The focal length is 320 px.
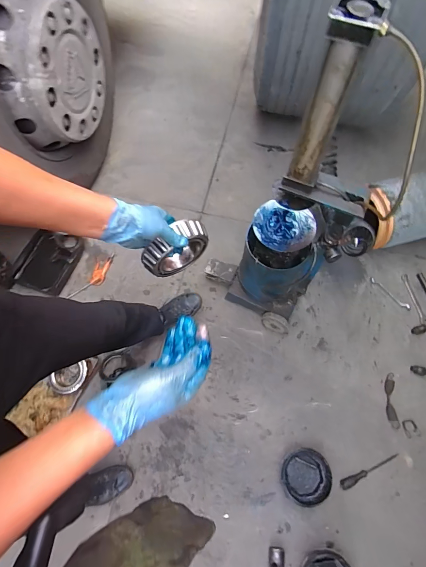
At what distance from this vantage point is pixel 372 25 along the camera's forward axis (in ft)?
1.437

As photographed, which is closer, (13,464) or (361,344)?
(13,464)

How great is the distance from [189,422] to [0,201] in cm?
98.1

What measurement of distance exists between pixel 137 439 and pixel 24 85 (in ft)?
3.901

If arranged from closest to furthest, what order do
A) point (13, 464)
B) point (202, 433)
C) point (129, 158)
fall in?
point (13, 464)
point (202, 433)
point (129, 158)

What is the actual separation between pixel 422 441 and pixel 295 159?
1.058m

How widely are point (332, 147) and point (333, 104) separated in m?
0.959

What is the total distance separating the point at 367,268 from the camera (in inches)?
54.05

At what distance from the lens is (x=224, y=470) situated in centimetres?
106.7

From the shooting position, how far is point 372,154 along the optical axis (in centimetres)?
159.0

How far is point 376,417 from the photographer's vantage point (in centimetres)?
112.5

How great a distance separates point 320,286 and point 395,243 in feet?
1.100

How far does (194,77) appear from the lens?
187.6cm

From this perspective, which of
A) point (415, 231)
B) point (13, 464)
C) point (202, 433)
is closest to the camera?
point (13, 464)

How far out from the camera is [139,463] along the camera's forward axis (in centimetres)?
106.2

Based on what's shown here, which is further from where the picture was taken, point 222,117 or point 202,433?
point 222,117

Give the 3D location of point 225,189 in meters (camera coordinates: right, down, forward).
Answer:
(0.063, -0.461, 1.548)

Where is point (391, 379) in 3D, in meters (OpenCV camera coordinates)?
(0.668, 0.361, 1.182)

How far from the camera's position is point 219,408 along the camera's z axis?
45.00 inches

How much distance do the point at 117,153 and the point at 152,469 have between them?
4.772ft

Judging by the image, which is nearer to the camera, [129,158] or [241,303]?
[241,303]

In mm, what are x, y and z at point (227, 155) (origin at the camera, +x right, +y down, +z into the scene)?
(77, -669, 1644)

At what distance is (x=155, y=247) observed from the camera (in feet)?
1.844
